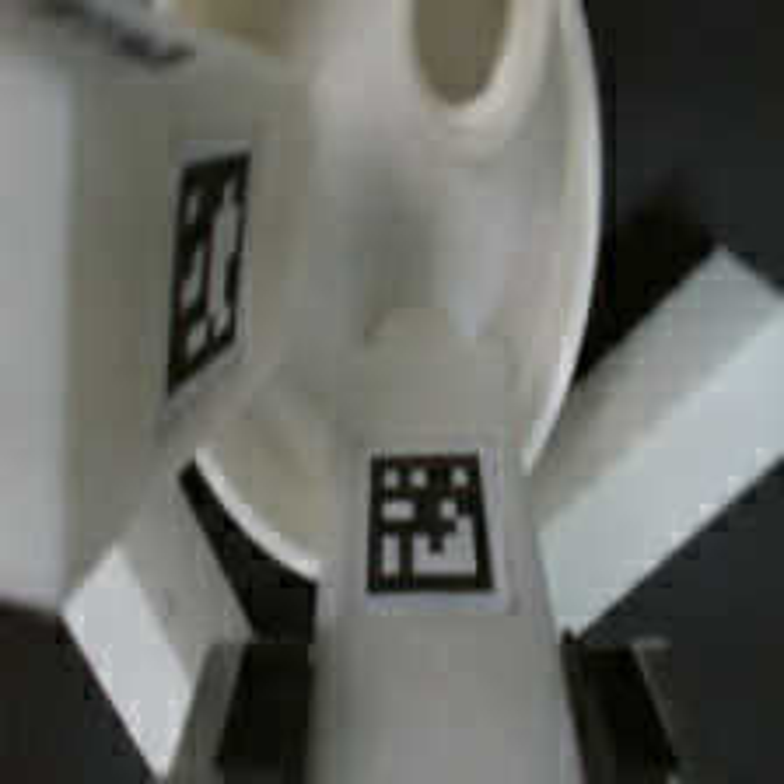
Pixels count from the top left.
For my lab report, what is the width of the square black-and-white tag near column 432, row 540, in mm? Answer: Just about 21 mm.
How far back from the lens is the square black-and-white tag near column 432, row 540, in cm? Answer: 8.1 cm.
